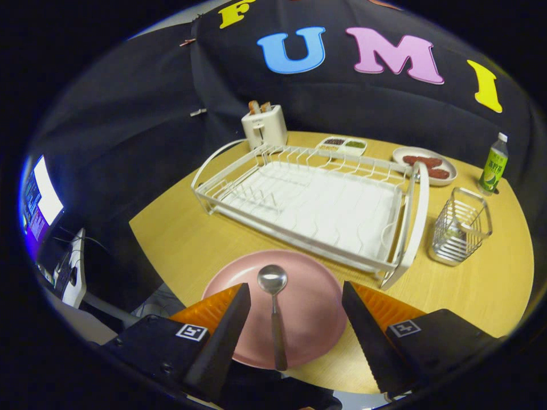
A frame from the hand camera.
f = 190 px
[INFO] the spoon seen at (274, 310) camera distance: 21 cm
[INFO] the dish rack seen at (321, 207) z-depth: 35 cm
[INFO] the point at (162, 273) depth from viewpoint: 32 cm
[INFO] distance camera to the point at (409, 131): 52 cm
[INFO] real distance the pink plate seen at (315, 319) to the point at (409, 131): 76 cm
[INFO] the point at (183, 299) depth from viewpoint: 26 cm
